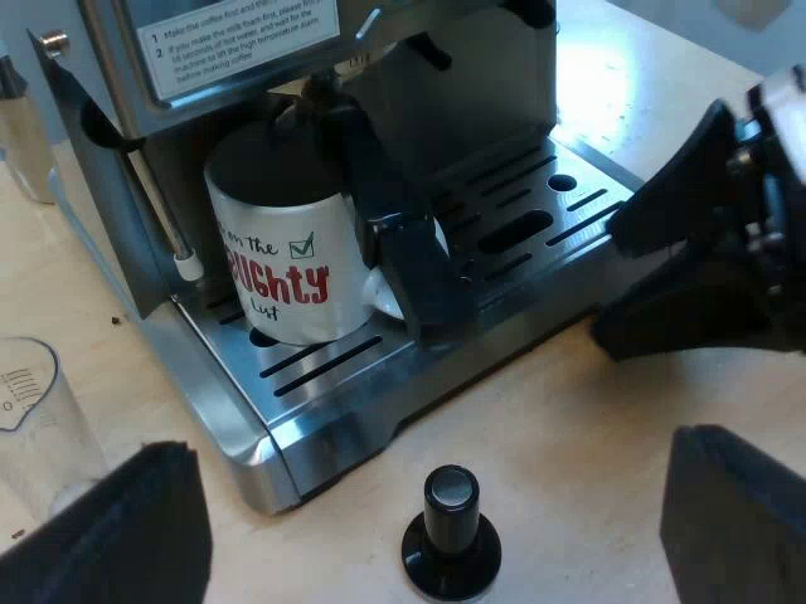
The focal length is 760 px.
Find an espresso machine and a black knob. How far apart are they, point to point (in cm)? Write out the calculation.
Espresso machine: pixel (239, 50), depth ≈ 25.1 cm
Black knob: pixel (451, 534), depth ≈ 34.2 cm
Gap in the image plane ≈ 19.8 cm
Depth gap = 34.2 - 25.1 = 9.1 cm
Distance = √(gap in the image plane² + depth gap²) = √(19.8² + 9.1²) = 21.8 cm
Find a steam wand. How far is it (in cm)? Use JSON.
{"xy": [170, 220], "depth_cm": 38.6}
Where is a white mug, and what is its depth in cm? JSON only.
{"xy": [280, 258], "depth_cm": 35.9}
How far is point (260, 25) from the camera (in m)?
0.250
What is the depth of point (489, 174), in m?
0.507
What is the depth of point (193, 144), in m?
0.371
